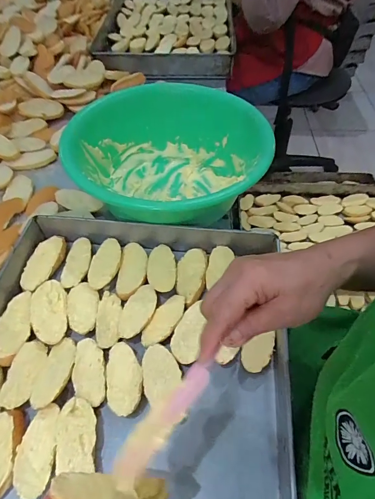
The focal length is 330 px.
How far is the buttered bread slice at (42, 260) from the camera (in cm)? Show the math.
Edges: (60, 236), (26, 291)
Real size ≈ 9.3 cm
Apparent size = √((60 − 26)² + (291 − 236)²) = 65 px
Distance from the camera = focal length × real size / apparent size = 330 × 9.3 / 65 = 47.2 cm
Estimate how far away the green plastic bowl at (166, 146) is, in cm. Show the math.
Edges: (58, 145), (274, 155)
Real size ≈ 34.5 cm
Apparent size = √((274 − 58)² + (155 − 145)²) = 216 px
Distance from the camera = focal length × real size / apparent size = 330 × 34.5 / 216 = 52.7 cm
